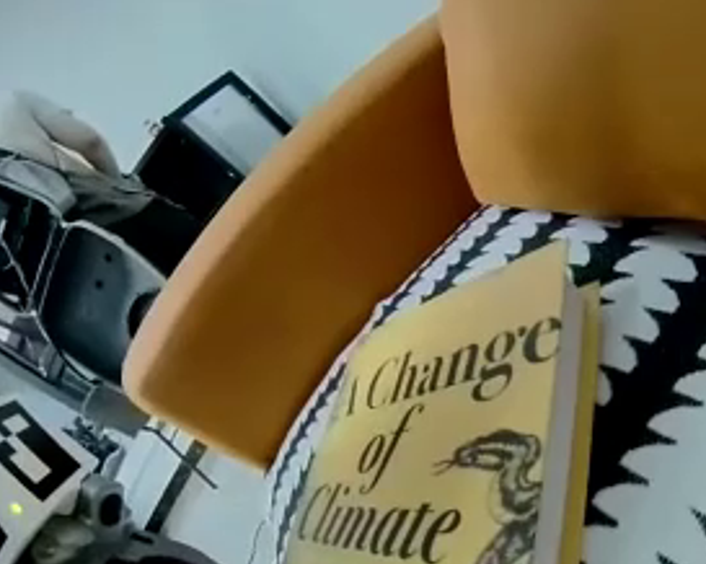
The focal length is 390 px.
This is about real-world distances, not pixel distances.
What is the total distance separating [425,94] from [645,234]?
0.882 feet

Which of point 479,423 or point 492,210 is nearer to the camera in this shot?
point 479,423

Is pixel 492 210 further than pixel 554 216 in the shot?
Yes

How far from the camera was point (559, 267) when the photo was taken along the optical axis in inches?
5.32

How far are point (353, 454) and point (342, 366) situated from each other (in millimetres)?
201

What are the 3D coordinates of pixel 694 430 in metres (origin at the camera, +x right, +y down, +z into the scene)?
(0.101, 0.040, 0.082)

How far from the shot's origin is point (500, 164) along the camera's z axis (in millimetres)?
261

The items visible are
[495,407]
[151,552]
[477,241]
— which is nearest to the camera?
[495,407]

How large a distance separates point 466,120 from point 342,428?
22.7cm

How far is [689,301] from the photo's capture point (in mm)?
117

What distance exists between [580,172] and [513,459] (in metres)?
0.155

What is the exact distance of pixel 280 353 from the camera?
1.304 feet

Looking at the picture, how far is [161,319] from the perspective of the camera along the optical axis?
391 millimetres

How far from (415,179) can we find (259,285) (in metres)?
0.174

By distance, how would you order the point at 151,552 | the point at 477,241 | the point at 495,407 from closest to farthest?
the point at 495,407 → the point at 151,552 → the point at 477,241

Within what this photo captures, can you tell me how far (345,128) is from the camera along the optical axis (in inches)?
14.84

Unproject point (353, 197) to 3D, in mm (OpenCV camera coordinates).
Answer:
(-1, -77, 386)

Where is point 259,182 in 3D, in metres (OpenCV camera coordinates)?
(-0.086, -0.092, 0.391)

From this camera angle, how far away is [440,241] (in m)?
0.399

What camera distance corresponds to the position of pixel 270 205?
1.246ft

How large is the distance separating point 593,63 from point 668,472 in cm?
16.7

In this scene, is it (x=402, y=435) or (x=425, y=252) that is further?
(x=425, y=252)

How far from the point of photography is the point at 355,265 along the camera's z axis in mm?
394
